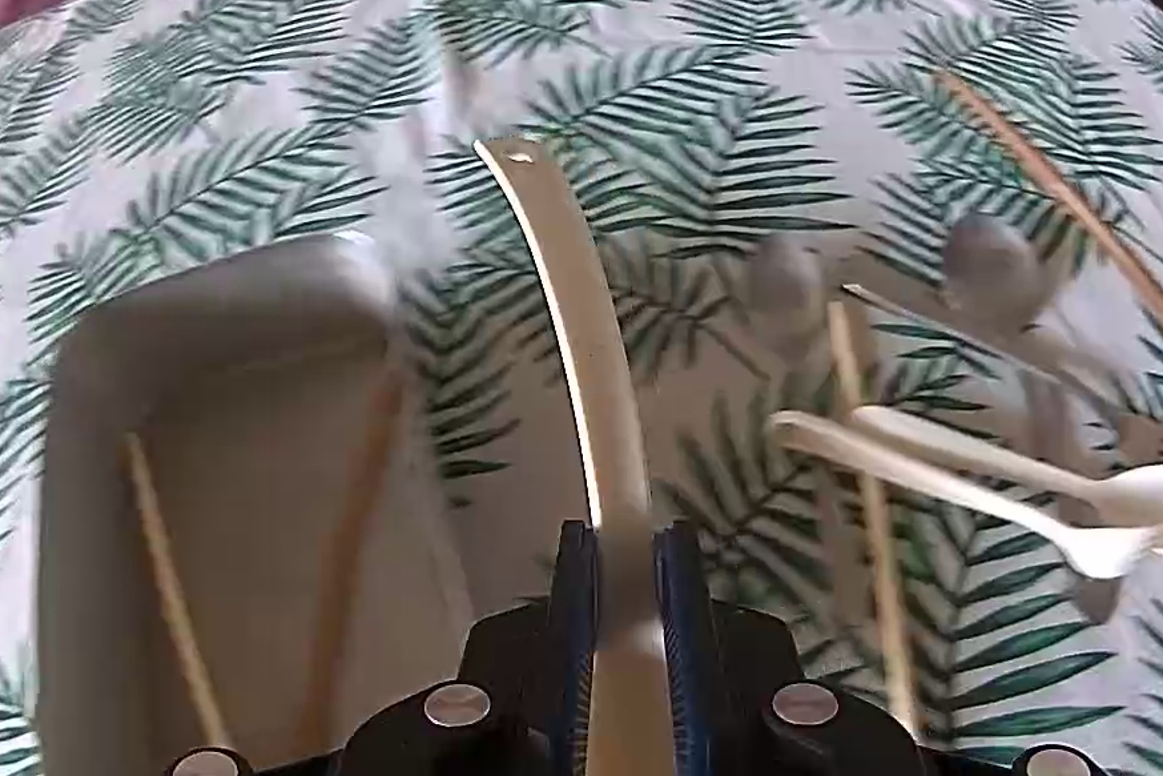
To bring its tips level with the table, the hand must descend 105 millimeters.
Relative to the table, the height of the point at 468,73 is 0 millimeters.
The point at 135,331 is 41 millimeters above the table.
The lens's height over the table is 230 millimeters.
